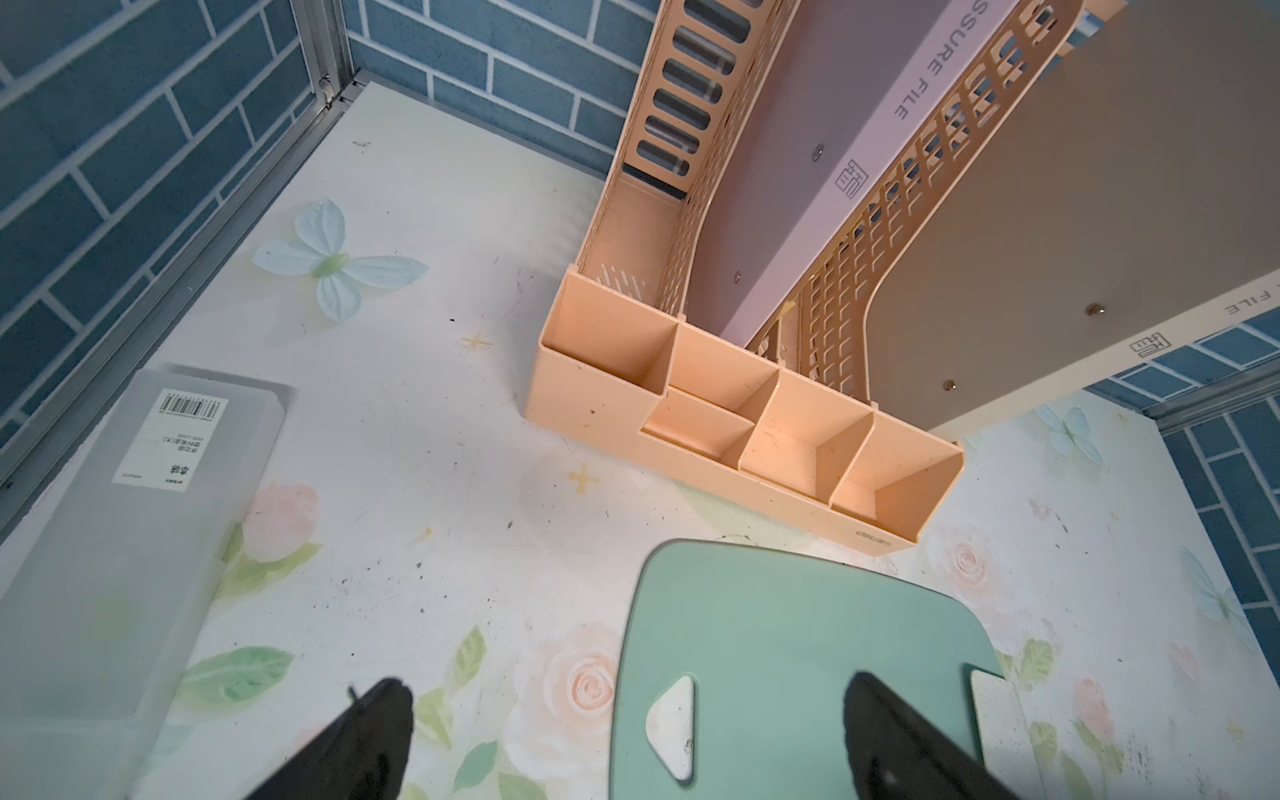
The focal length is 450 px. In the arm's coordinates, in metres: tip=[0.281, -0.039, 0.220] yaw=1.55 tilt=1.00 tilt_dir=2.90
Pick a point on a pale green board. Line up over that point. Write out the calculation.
Pale green board: at (757, 621)
Going straight down, the gripper lands at: (509, 684)
Error right in the picture ≈ 0.176 m
Error up in the picture ≈ 0.040 m
Picture right, in the arm's axes = (cos(yaw), sin(yaw)) = (cos(1.55), sin(1.55)) = (0.021, 1.000)
Picture up, in the arm's axes = (-sin(yaw), cos(yaw)) = (-1.000, 0.021)
Move = error right × picture right + error up × picture up = 0.176 × (0.021, 1.000) + 0.040 × (-1.000, 0.021) = (-0.036, 0.177) m
New position = tip + move = (0.281, -0.039) + (-0.036, 0.177) = (0.245, 0.138) m
Distance to move = √((-0.036)² + 0.177²) = 0.181 m
Lined up before moving (within 0.02 m)? 0.181 ≥ 0.02, so no
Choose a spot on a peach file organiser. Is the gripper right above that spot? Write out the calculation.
Peach file organiser: at (695, 409)
Going straight down, the gripper lands at: (509, 684)
Error right in the picture ≈ 0.105 m
Error up in the picture ≈ 0.165 m
Picture right, in the arm's axes = (cos(yaw), sin(yaw)) = (cos(1.55), sin(1.55)) = (0.021, 1.000)
Picture up, in the arm's axes = (-sin(yaw), cos(yaw)) = (-1.000, 0.021)
Move = error right × picture right + error up × picture up = 0.105 × (0.021, 1.000) + 0.165 × (-1.000, 0.021) = (-0.163, 0.108) m
New position = tip + move = (0.281, -0.039) + (-0.163, 0.108) = (0.118, 0.069) m
Distance to move = √((-0.163)² + 0.108²) = 0.196 m
Lined up (within 0.02 m)? 0.196 ≥ 0.02, so no
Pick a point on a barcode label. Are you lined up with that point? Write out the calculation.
Barcode label: at (197, 407)
Going straight down, the gripper lands at: (509, 684)
Error right in the picture ≈ -0.199 m
Error up in the picture ≈ 0.136 m
Picture right, in the arm's axes = (cos(yaw), sin(yaw)) = (cos(1.55), sin(1.55)) = (0.021, 1.000)
Picture up, in the arm's axes = (-sin(yaw), cos(yaw)) = (-1.000, 0.021)
Move = error right × picture right + error up × picture up = -0.199 × (0.021, 1.000) + 0.136 × (-1.000, 0.021) = (-0.140, -0.196) m
New position = tip + move = (0.281, -0.039) + (-0.140, -0.196) = (0.141, -0.235) m
Distance to move = √((-0.140)² + (-0.196)²) = 0.241 m
Lined up (within 0.02 m)? 0.241 ≥ 0.02, so no
